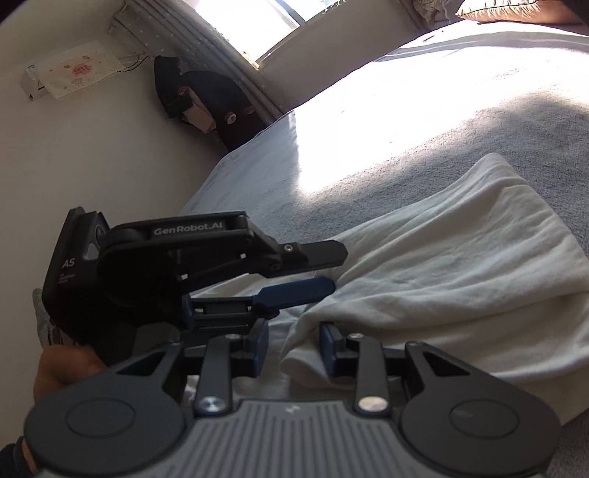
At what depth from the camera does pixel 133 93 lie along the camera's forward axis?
1786 millimetres

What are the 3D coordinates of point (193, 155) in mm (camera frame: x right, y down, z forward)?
(-886, -912, 2189)

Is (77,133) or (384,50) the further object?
(384,50)

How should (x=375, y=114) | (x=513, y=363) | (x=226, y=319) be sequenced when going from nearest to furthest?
(x=513, y=363) < (x=226, y=319) < (x=375, y=114)

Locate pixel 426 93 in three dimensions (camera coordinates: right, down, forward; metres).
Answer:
(0.220, -0.274, 0.357)

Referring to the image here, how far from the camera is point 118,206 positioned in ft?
5.043

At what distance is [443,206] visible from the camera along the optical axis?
0.503 feet

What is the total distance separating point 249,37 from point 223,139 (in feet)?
3.454

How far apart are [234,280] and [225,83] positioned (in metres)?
2.343

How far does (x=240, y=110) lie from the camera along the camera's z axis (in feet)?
6.794

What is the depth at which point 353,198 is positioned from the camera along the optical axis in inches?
11.01

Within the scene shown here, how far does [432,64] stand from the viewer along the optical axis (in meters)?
0.459

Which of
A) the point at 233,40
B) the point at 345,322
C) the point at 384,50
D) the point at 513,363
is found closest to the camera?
the point at 513,363

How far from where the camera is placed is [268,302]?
187 millimetres

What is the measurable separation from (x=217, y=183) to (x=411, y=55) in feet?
3.148

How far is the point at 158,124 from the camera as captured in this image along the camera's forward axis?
1961 mm

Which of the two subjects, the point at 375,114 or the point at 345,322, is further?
the point at 375,114

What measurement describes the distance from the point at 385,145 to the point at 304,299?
243 mm

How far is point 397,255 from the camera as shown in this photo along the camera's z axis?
0.523 ft

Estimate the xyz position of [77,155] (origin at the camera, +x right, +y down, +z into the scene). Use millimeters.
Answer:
(-1449, -693, 1324)

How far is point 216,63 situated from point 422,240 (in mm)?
2590

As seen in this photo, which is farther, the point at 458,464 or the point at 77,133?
the point at 77,133

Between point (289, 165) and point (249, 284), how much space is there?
0.346 m
